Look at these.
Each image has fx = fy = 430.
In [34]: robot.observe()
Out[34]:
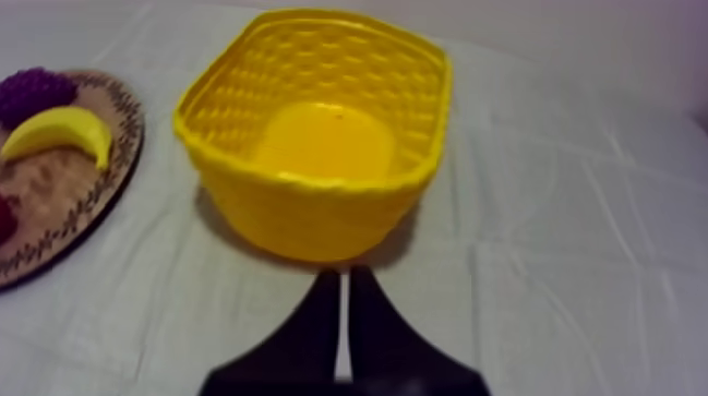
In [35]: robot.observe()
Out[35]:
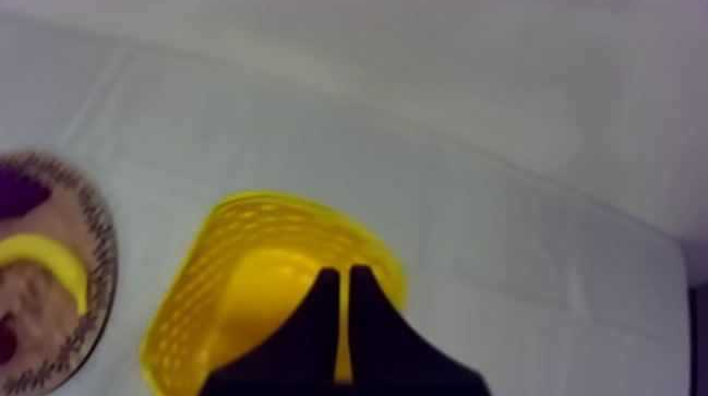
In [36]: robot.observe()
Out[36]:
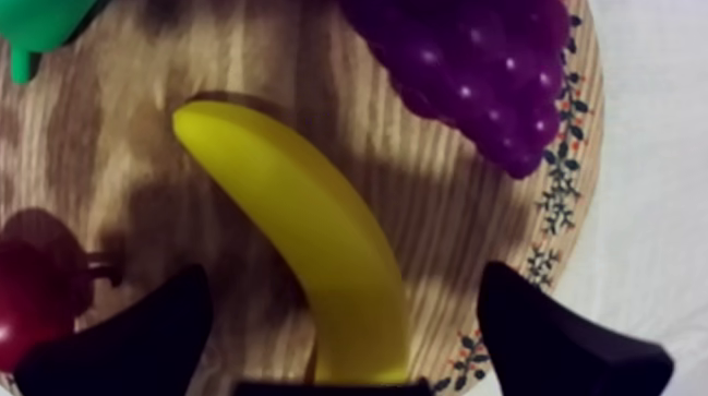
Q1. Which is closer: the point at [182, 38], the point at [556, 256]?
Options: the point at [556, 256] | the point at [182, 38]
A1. the point at [182, 38]

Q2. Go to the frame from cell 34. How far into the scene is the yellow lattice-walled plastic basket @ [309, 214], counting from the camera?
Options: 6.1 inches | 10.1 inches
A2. 10.1 inches

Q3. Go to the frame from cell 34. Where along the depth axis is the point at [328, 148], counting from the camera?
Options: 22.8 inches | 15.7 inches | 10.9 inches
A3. 15.7 inches

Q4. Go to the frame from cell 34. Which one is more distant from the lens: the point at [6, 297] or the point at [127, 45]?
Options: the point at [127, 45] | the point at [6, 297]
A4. the point at [127, 45]

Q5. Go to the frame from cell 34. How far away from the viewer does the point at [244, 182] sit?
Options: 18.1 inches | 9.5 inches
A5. 9.5 inches

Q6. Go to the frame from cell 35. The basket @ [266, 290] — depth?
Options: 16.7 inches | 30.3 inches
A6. 16.7 inches

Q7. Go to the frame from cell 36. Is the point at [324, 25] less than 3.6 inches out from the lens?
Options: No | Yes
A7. No

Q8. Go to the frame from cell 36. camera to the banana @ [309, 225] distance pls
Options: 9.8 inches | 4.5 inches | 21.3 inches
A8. 4.5 inches

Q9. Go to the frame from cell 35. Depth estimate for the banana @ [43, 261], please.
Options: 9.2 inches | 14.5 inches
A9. 14.5 inches

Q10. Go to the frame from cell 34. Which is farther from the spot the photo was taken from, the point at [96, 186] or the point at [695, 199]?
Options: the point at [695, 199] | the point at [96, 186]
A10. the point at [695, 199]

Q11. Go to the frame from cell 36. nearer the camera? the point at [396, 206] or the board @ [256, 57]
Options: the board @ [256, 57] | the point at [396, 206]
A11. the board @ [256, 57]

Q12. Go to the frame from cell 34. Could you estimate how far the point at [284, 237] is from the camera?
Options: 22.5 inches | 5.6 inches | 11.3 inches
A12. 11.3 inches

